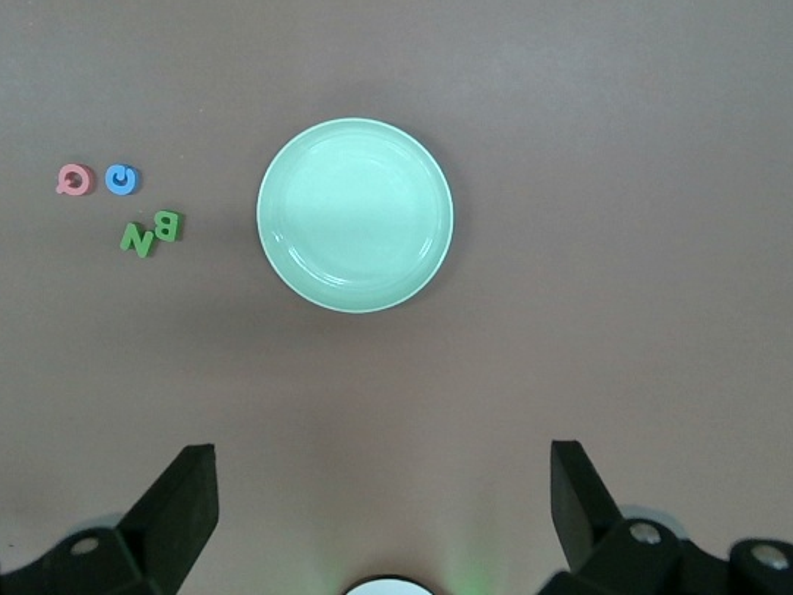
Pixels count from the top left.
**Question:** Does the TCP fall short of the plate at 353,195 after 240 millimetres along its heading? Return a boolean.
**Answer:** True

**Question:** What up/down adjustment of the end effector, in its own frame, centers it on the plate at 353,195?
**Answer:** It's 62 millimetres up.

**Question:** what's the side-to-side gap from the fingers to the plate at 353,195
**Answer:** Maybe 55 millimetres left.

